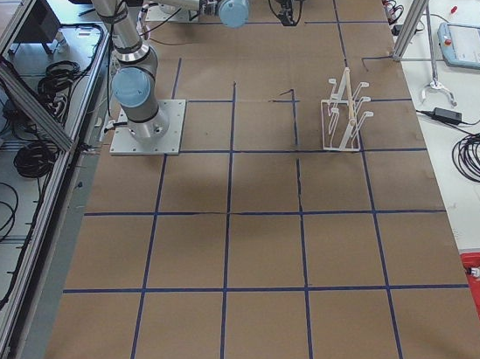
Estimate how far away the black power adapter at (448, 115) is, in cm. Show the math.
Opposite edges: (434, 112), (462, 118)
Real size: about 11.2 cm
Apparent size = sqrt((462 - 434)^2 + (118 - 112)^2) = 29 px
Focal length: about 320 px
Depth = focal length * real size / apparent size = 320 * 11.2 / 29 = 123.6 cm
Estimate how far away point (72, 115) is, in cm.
209.6
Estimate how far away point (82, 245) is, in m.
1.013
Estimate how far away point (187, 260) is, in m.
0.987
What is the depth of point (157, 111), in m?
1.136
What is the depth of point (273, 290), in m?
0.942
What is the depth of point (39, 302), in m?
1.692
